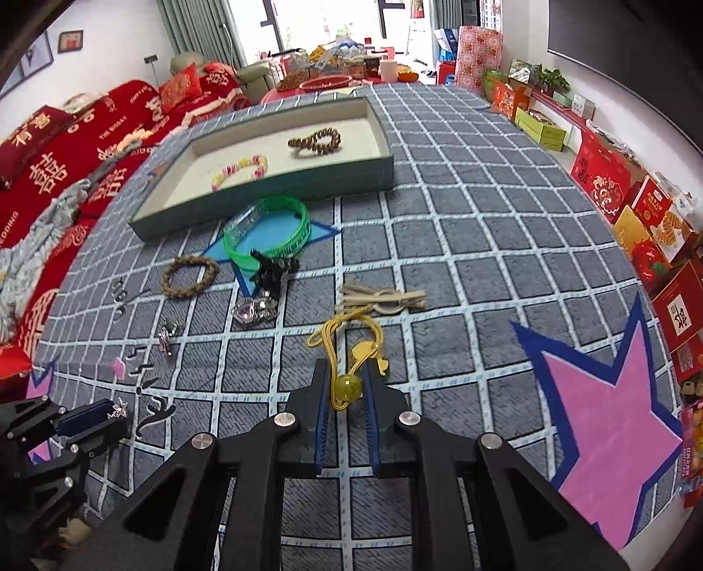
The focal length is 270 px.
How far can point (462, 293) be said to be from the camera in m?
0.162

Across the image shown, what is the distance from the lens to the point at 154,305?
19.7 cm

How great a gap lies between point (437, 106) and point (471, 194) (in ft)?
0.892

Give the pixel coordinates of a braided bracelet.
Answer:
(190, 277)

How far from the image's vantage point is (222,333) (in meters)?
0.173

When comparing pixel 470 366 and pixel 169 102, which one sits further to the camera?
pixel 169 102

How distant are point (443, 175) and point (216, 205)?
0.220 m

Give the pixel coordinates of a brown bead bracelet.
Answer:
(314, 142)

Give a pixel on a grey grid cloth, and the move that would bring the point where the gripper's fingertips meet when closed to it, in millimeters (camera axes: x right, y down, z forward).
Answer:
(462, 229), offset (91, -92, 63)

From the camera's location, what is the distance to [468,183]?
222 millimetres

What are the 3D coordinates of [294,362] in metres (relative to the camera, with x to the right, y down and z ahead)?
(-0.029, 0.036, 0.154)

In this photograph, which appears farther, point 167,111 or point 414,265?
point 167,111

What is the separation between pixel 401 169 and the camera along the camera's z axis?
24.2 centimetres

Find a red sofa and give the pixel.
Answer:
[66, 145]

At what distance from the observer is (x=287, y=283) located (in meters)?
0.186

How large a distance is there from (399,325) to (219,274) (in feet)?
0.478

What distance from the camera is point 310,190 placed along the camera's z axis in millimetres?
222

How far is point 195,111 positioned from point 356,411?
1.904m

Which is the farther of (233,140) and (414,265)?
(233,140)

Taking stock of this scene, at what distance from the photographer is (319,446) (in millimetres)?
68

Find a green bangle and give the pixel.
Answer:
[268,231]

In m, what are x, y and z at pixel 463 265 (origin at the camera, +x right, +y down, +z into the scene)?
(0.083, -0.024, 0.174)

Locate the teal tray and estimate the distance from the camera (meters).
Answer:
(273,189), 0.217 meters
